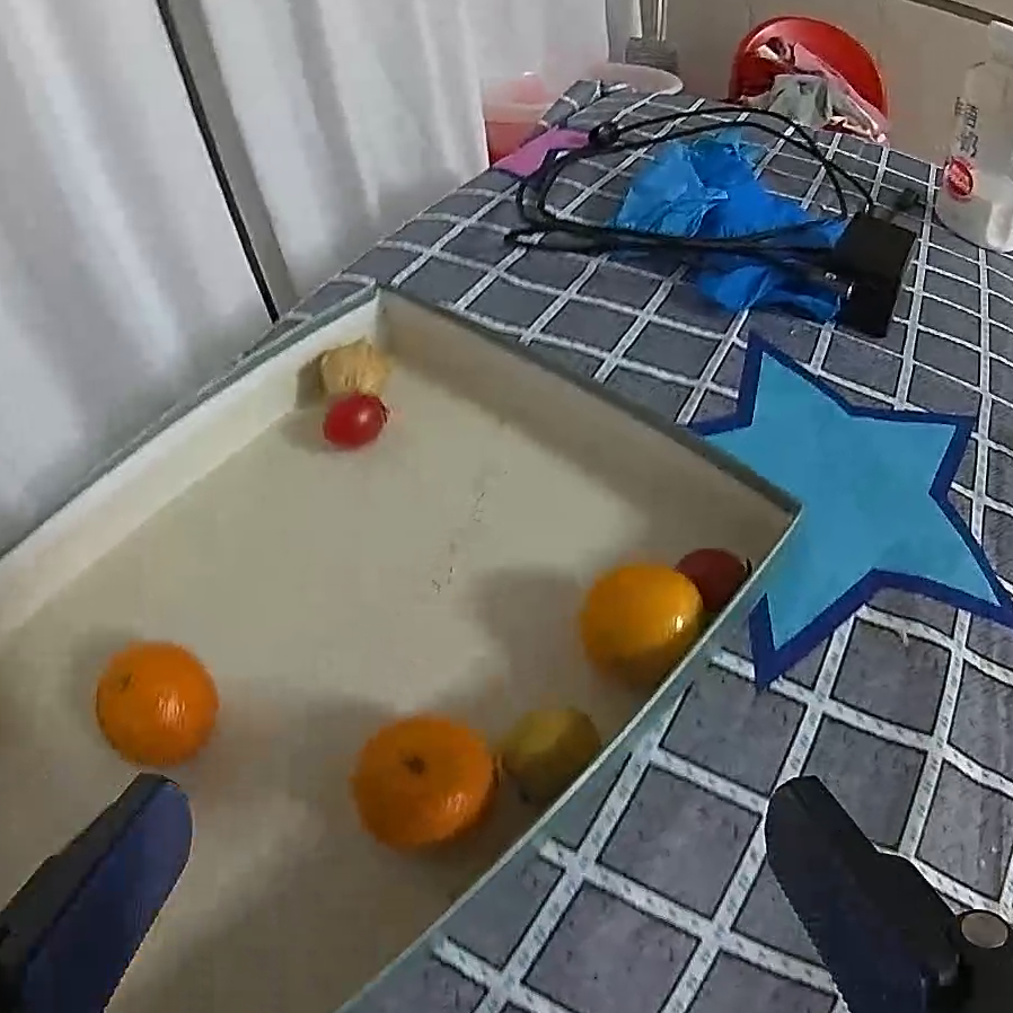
Query: What's the depth of the red fruit at pixel (358, 416) in this frame in m? Just the number.
Result: 0.265
Query: How far off is the bottle at pixel (997, 197) from whoever took this picture in m? Just the number.
Result: 0.308
Query: Before I do anything, I need to know how wide the yellow fruit at pixel (546, 747) is. In m, please. Just the number.
Result: 0.026
Query: How far is the yellow fruit at pixel (546, 747) from me, looking through this camera in m? Just the number.
Result: 0.171
